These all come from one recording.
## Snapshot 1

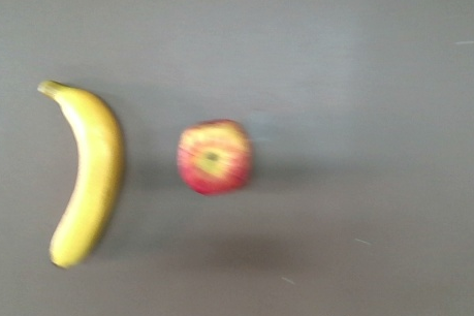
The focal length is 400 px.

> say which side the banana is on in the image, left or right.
Left
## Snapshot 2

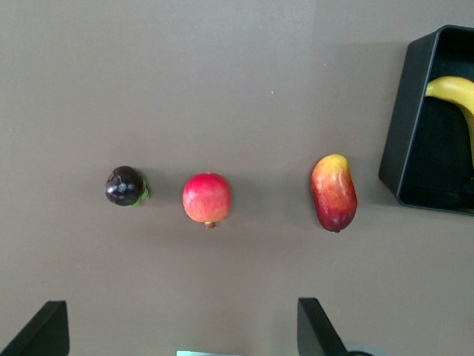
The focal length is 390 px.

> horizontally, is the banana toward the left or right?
Right
